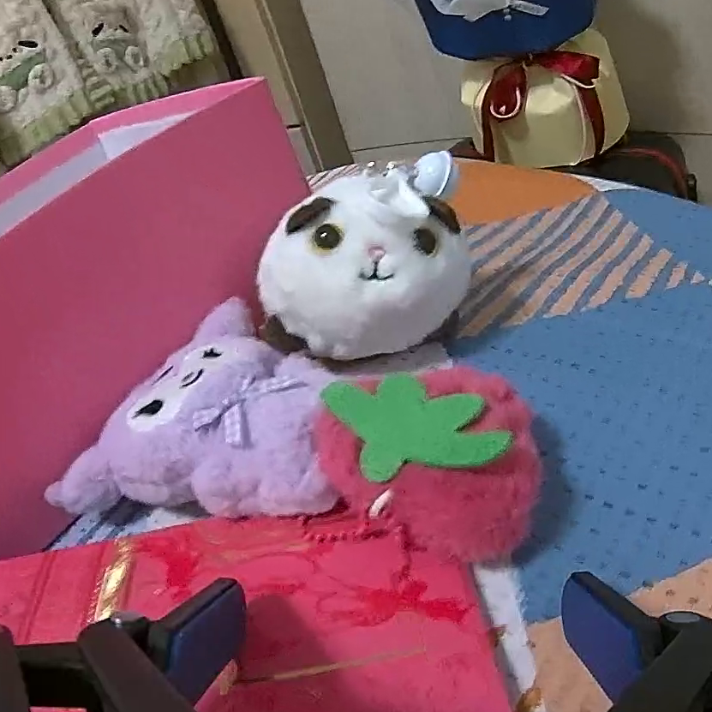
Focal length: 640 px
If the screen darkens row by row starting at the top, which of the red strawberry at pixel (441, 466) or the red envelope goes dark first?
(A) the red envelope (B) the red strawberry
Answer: B
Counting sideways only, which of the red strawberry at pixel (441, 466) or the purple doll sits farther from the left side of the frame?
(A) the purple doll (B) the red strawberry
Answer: B
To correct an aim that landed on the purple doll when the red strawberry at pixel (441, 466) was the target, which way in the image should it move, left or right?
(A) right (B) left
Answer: A
